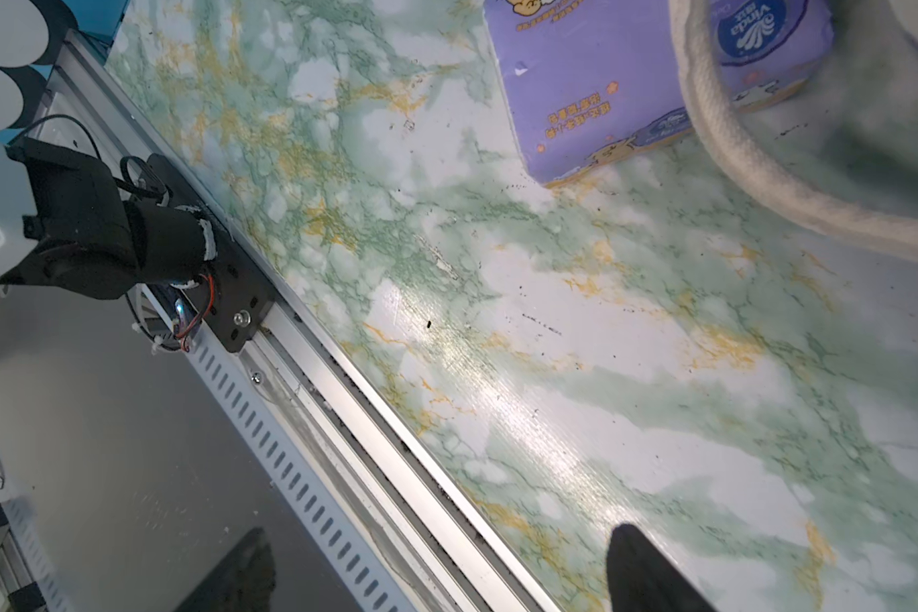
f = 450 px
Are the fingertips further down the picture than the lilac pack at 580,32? Yes.
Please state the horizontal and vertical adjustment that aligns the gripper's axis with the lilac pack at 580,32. Right by 73 millimeters, then up by 98 millimeters.
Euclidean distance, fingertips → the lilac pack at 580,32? 230 millimeters.
